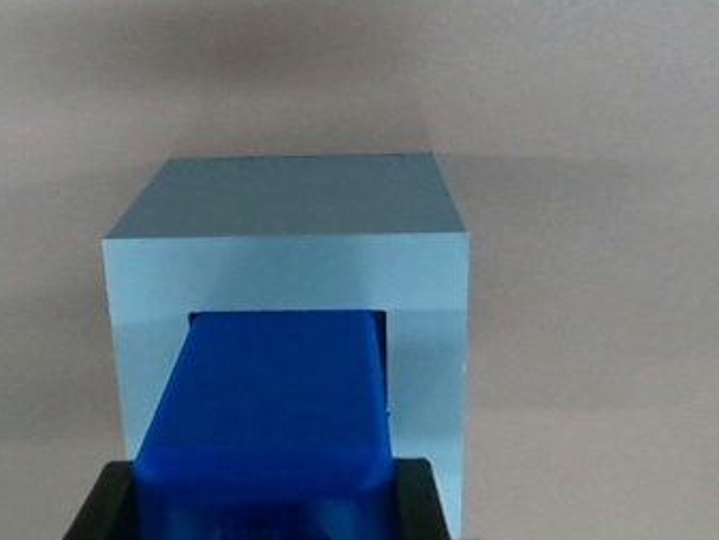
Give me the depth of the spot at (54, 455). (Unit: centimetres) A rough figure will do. 31 centimetres
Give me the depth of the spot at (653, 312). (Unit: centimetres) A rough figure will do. 30 centimetres
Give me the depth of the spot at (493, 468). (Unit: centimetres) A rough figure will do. 32 centimetres
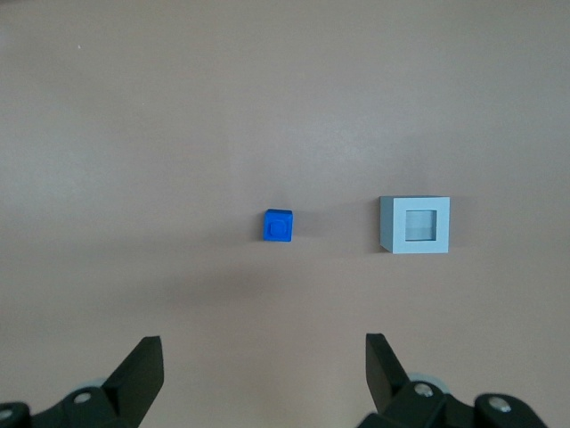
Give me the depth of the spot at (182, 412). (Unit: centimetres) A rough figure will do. 66 centimetres
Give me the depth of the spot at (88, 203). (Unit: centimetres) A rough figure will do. 62 centimetres
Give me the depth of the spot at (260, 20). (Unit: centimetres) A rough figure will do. 60 centimetres
